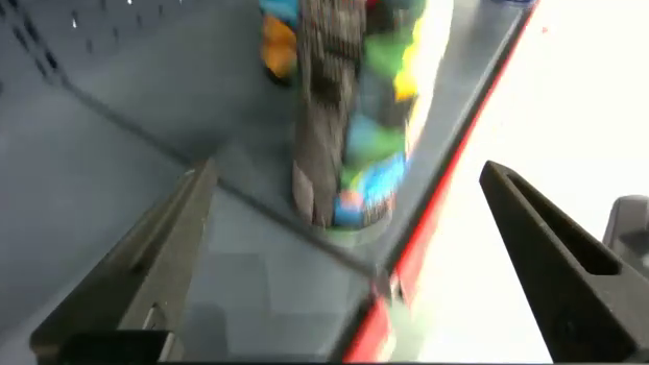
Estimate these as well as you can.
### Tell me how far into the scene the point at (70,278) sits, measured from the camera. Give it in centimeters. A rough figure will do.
Somewhere near 18 centimeters.

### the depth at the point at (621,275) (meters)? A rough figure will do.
It's roughly 0.08 meters from the lens.

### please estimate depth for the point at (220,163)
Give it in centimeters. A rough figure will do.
24 centimeters or so.

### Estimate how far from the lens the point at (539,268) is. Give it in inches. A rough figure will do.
Maybe 4 inches.

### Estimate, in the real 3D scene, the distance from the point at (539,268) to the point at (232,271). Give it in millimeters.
The distance is about 152 millimeters.

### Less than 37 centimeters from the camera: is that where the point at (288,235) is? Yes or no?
yes

